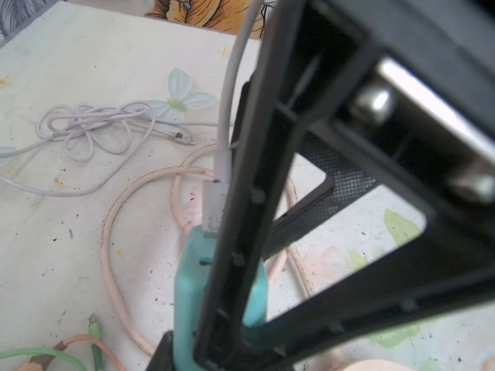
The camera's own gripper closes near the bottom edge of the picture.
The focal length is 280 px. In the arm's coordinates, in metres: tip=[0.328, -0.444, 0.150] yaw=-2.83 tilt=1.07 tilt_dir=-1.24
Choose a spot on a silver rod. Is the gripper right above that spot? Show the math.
Silver rod: pixel (451, 120)
Spot straight below the gripper: (216, 349)
Gap right in the picture: about 0.036 m
Gap up in the picture: about 0.019 m
Picture right, in the arm's axes = (cos(yaw), sin(yaw)) = (cos(-2.83), sin(-2.83)) = (-0.952, -0.307)
Picture up, in the arm's axes = (-sin(yaw), cos(yaw)) = (0.307, -0.952)
Move = gap right * picture right + gap up * picture up = 0.036 * (-0.952, -0.307) + 0.019 * (0.307, -0.952) = (-0.028, -0.029) m
Target = tip + move = (0.328, -0.444) + (-0.028, -0.029) = (0.300, -0.473) m
Distance to move = sqrt((-0.028)^2 + (-0.029)^2) = 0.040 m
Lined up (within 0.02 m)? 0.040 >= 0.02, so no
